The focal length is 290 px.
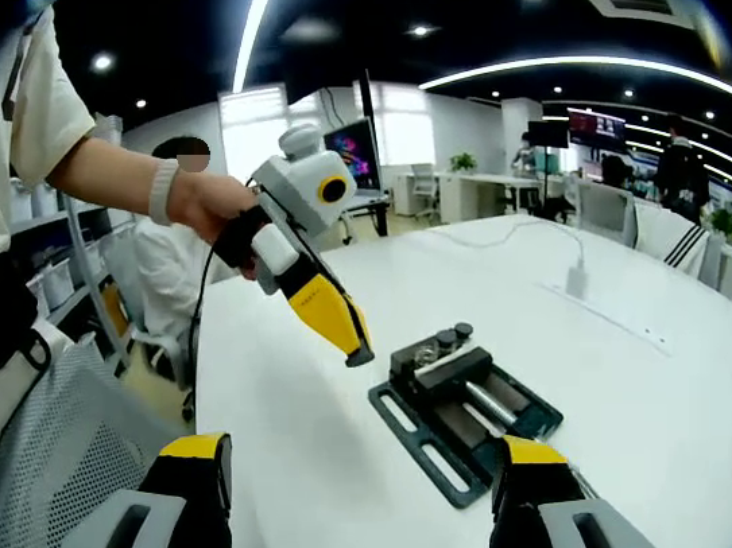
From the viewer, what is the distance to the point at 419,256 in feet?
2.14

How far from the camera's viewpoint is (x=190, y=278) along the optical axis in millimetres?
759

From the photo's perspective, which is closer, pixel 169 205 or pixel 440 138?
pixel 169 205

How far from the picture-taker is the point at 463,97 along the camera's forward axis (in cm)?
477.4

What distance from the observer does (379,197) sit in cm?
84.1

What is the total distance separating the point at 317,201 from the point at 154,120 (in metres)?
4.74

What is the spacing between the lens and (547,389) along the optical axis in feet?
0.79

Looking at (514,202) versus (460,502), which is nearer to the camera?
(460,502)

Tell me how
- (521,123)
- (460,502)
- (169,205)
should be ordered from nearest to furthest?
1. (460,502)
2. (169,205)
3. (521,123)

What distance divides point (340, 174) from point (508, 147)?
6089 millimetres

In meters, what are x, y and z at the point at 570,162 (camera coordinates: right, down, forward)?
(3.718, -2.151, 3.946)

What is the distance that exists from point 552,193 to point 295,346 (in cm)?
456.4

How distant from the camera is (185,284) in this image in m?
0.73

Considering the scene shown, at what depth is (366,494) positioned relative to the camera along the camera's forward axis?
167mm

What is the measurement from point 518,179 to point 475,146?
2.23 m

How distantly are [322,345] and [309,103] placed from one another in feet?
15.17

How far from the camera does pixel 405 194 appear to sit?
14.811 feet

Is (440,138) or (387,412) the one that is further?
(440,138)

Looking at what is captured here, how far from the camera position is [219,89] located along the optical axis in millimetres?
3238

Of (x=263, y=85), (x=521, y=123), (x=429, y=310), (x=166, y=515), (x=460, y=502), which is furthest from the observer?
(x=521, y=123)

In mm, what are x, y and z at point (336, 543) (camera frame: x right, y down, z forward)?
(-18, 181, 128)

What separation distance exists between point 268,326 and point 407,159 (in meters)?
4.89

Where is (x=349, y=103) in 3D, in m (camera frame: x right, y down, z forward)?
(-0.240, -2.872, 4.152)
